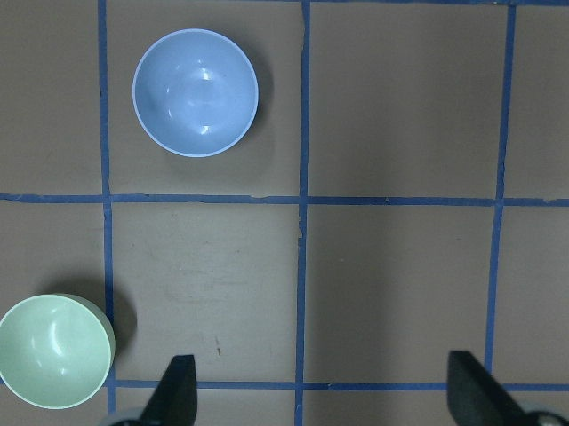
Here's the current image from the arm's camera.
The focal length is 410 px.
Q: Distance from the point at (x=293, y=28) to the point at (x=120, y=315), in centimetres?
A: 41.2 cm
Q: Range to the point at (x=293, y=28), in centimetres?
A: 48.6 cm
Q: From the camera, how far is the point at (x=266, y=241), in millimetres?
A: 511 mm
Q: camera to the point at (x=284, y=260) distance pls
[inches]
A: 20.2 in
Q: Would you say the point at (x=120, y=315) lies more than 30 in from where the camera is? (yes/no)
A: no
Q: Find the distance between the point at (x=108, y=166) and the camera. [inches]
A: 19.8 in
